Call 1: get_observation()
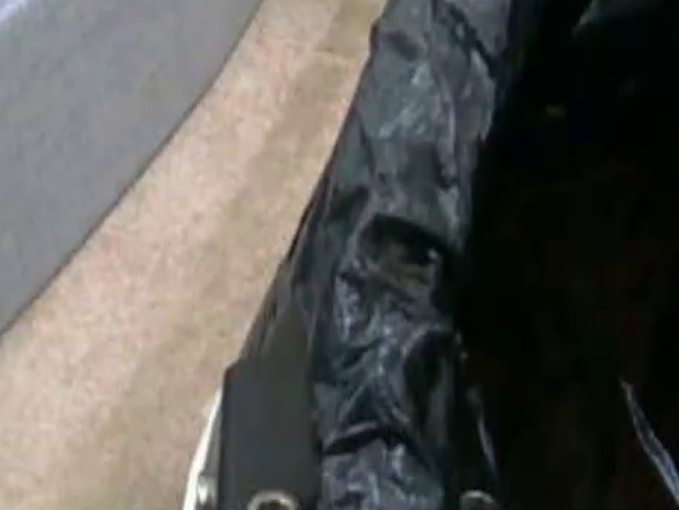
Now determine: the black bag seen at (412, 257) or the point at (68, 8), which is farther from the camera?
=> point at (68, 8)
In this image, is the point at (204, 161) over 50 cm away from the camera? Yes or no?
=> yes
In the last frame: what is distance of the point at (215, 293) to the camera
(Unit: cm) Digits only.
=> 57.0
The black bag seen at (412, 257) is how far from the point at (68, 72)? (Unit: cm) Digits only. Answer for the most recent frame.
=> 47.4
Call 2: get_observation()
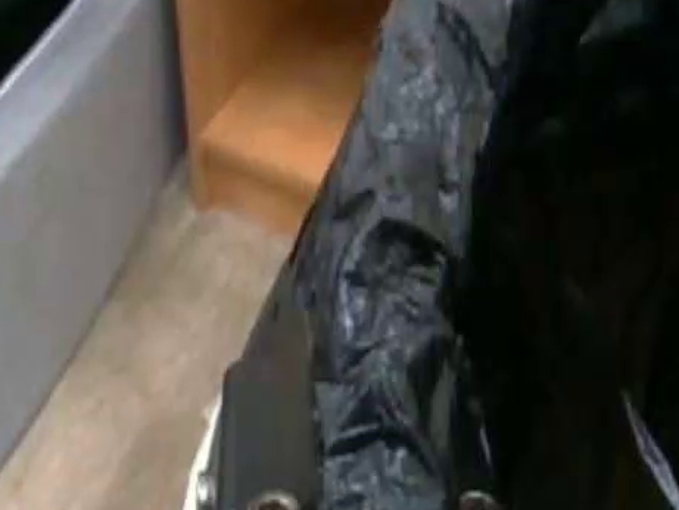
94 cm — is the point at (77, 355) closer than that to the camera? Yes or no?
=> yes
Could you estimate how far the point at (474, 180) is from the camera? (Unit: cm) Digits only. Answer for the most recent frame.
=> 12.7
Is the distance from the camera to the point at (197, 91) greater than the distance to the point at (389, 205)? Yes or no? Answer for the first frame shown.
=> yes
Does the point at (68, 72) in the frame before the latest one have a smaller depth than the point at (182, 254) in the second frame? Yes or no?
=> yes
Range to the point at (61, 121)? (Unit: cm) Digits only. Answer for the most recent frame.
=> 53.3
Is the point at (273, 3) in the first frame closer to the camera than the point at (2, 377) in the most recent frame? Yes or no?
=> no
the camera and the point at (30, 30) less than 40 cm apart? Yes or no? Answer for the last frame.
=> no
